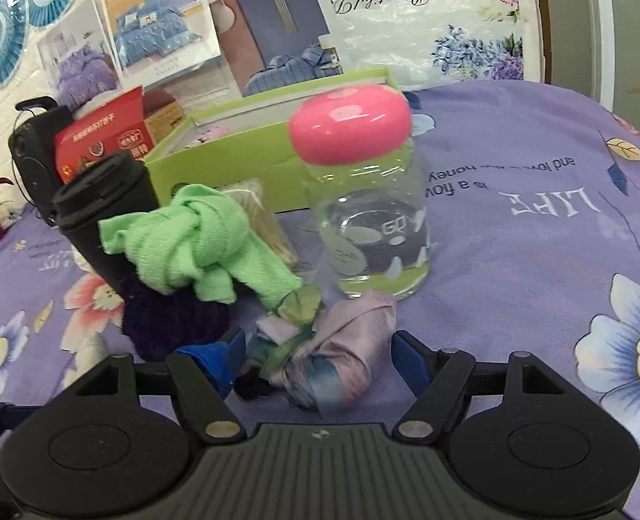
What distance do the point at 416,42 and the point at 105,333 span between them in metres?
0.53

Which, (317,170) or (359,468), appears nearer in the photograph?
(359,468)

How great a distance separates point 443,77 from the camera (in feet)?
1.37

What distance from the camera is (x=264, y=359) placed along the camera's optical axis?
0.14m

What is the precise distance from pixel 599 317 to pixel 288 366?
184 millimetres

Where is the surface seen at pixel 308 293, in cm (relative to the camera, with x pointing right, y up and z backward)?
(-0.5, -1.6, -15.5)

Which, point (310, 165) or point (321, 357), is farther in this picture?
point (310, 165)

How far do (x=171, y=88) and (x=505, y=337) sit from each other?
0.59 metres

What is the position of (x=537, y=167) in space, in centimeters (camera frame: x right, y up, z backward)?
(21.9, 9.1, -26.8)

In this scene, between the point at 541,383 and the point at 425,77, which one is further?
the point at 425,77

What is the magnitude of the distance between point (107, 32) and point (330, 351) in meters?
0.64

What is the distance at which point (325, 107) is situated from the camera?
0.14 m

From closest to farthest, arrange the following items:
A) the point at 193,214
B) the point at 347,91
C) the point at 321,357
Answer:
the point at 321,357
the point at 347,91
the point at 193,214

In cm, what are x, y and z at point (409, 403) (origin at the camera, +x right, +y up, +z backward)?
(4.4, -7.1, -14.7)

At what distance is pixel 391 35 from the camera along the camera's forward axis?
39.3 centimetres

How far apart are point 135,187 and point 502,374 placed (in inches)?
9.13

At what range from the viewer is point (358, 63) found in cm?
42.8

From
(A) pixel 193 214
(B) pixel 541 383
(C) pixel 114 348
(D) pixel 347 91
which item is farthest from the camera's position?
(C) pixel 114 348

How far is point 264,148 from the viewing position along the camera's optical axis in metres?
0.27

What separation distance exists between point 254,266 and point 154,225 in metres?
0.07

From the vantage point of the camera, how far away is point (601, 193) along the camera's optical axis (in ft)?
0.74

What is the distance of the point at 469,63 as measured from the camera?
396 mm

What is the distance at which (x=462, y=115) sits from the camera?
384 millimetres
